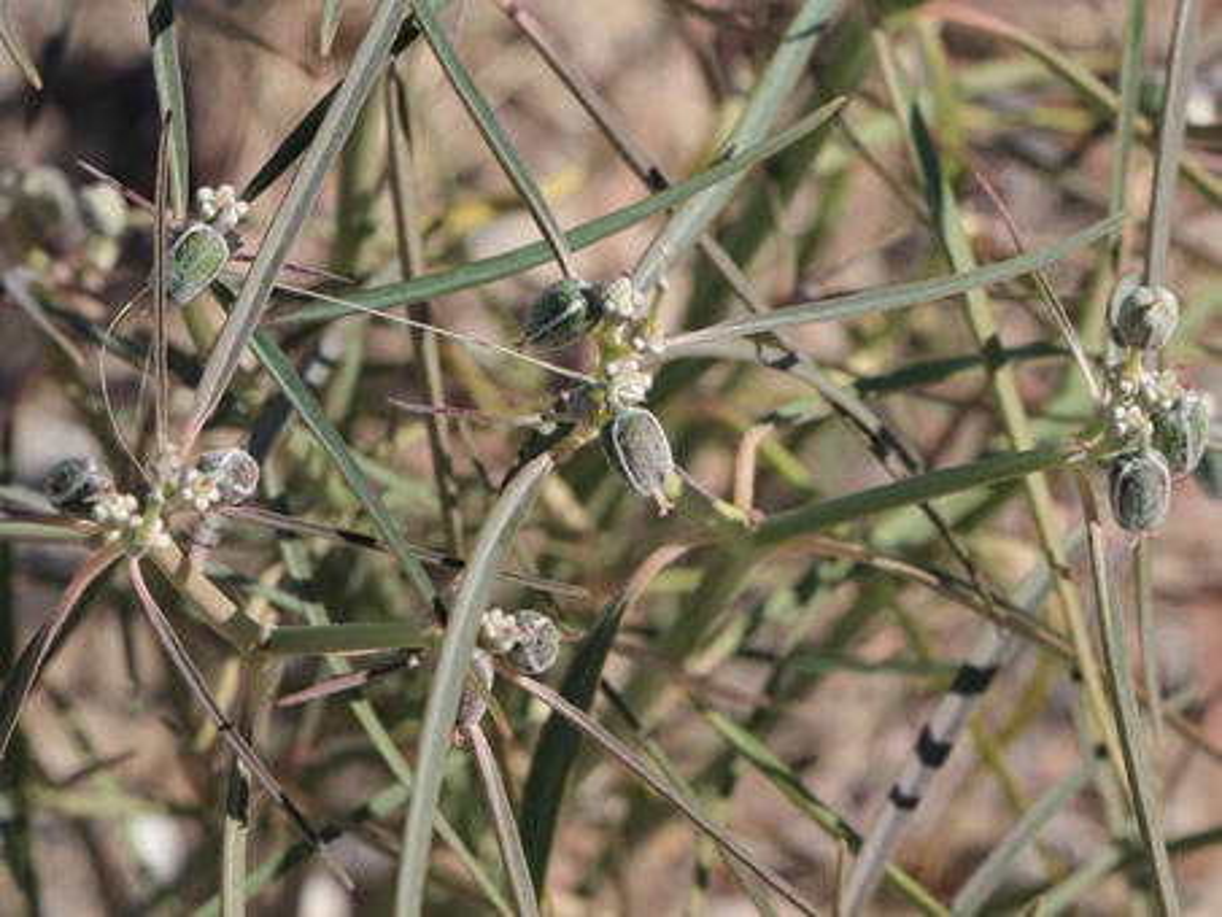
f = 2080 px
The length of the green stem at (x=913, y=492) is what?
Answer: 2 centimetres
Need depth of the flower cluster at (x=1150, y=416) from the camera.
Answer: 11 centimetres
